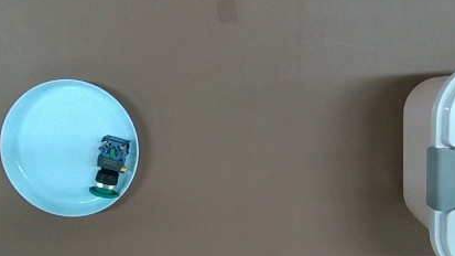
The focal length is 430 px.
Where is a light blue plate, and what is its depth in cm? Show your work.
Location: (55, 126)
Endpoints: (0, 147), (138, 147)
Apparent size = 138 - 0 = 138 px
Actual size ≈ 18.4 cm
Distance = focal length × actual size / apparent size = 430 × 18.4 / 138 = 57.3 cm
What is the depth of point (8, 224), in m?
0.60
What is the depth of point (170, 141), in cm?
57.7
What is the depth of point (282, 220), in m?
0.59
